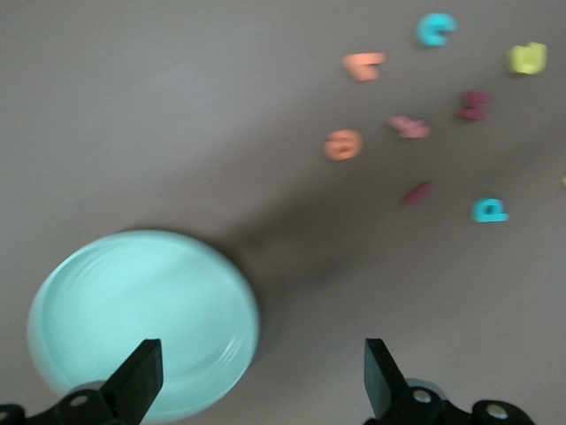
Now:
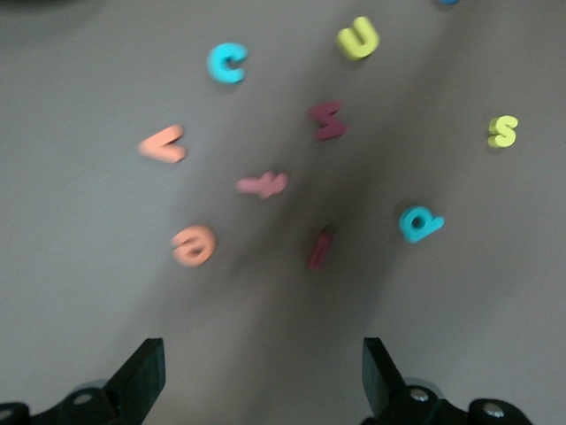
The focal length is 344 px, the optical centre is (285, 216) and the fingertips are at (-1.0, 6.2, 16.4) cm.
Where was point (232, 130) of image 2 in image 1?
[410, 78]
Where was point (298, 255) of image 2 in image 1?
[400, 190]
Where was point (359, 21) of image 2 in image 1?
[537, 46]
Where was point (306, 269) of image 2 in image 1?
[399, 203]
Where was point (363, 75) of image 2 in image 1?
[516, 87]
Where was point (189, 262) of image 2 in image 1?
[331, 155]
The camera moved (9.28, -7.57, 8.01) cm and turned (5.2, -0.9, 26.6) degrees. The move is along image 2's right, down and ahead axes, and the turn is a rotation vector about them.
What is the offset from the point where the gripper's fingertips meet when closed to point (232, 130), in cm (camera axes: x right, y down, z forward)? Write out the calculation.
In image 1: (410, 78)
Lens distortion: small
Without the rotation = (410, 78) rotated by (-5.2, 0.9, -26.6) degrees = (345, 71)
Parallax in x = 345 - 232 = 113 px
Pixels from centre = 345 - 285 = 60 px
Depth = (focal length * move right - pixels from centre * move ahead) / parallax = (344 * 9.28 - 60 * 8.01) / 113 = (3192.32 - 480.6) / 113 = 2711.72 / 113 = 24.0 cm
Right of the camera = (x - centre x) * depth / focal length = (232 - 285) * 24.0 / 344 = -3.7 cm
Down from the camera = (y - centre y) * depth / focal length = (130 - 216) * 24.0 / 344 = -6.0 cm
From the fingertips = (right, down, depth) - fingertips = (-3.7, -6.0, 24.0) - (-1.0, 6.2, 16.4) = (-2.7, -12.2, 7.6) cm
Between the fingers? no
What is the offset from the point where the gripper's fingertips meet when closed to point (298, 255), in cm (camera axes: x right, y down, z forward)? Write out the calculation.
In image 1: (400, 190)
Lens distortion: small
Without the rotation = (400, 190) rotated by (-5.2, 0.9, -26.6) degrees = (388, 170)
Parallax in x = 388 - 298 = 90 px
Pixels from centre = 388 - 285 = 103 px
Depth = (focal length * move right - pixels from centre * move ahead) / parallax = (344 * 9.28 - 103 * 8.01) / 90 = (3192.32 - 825.03) / 90 = 2367.29 / 90 = 26.3 cm
Right of the camera = (x - centre x) * depth / focal length = (298 - 285) * 26.3 / 344 = 1.0 cm
Down from the camera = (y - centre y) * depth / focal length = (255 - 216) * 26.3 / 344 = 3.0 cm
From the fingertips = (right, down, depth) - fingertips = (1.0, 3.0, 26.3) - (-1.0, 6.2, 16.4) = (2.0, -3.2, 9.9) cm
Between the fingers? no
